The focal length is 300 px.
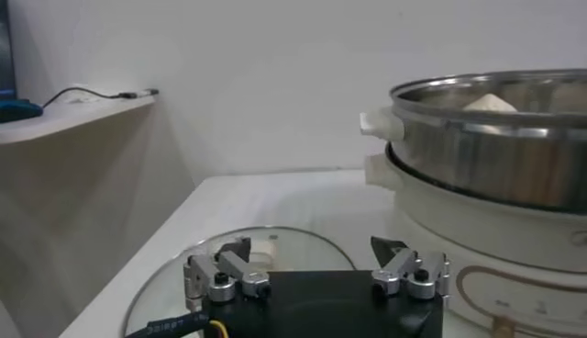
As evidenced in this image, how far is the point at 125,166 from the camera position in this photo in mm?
797

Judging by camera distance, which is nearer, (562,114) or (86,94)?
(562,114)

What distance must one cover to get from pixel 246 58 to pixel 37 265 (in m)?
0.966

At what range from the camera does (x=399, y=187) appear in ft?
1.104

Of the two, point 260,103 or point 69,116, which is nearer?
point 69,116

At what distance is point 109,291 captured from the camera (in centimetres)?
40.7

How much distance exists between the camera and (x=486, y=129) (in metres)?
0.233

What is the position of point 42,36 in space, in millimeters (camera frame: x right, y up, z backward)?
(-572, 313, -684)

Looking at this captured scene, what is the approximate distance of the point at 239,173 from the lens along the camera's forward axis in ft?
2.538

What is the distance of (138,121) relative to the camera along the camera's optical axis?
0.742m

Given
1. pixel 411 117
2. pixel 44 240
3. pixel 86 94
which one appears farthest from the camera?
pixel 44 240

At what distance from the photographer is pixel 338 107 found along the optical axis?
683 millimetres

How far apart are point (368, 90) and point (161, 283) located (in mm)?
539

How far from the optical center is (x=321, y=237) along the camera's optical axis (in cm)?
46.5

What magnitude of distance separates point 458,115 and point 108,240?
3.223 feet

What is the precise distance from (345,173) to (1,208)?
101.1 cm

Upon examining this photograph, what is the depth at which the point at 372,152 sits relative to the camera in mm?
715

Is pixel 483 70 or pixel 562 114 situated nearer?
pixel 562 114

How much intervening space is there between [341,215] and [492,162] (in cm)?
32.4

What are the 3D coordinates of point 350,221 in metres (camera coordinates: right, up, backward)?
(0.097, -0.081, -0.516)

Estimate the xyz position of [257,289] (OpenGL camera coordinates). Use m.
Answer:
(-0.019, -0.059, -0.155)

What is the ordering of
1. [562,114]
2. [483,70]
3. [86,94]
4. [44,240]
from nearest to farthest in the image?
[562,114] < [483,70] < [86,94] < [44,240]

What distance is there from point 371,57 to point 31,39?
77.0 cm
